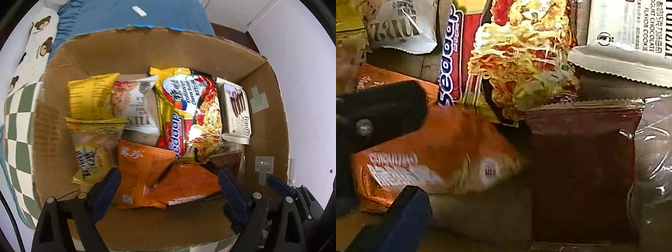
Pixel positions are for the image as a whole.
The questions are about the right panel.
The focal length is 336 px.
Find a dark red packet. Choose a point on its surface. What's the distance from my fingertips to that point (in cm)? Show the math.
Where the fingertips would meet: pixel (555, 188), depth ≈ 12.9 cm
Dark red packet: pixel (585, 179), depth ≈ 17.3 cm
Forward = object depth - fingertip depth = 17.3 - 12.9 = 4.4 cm
Right of the fingertips ≈ 1.6 cm
Down from the fingertips ≈ 0.7 cm
Distance = √(forward² + right² + down²) = √(4.4² + 1.6² + 0.7²) = 4.7 cm
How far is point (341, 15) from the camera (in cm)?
20.8
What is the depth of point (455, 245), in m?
0.18
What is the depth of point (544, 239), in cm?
18.4
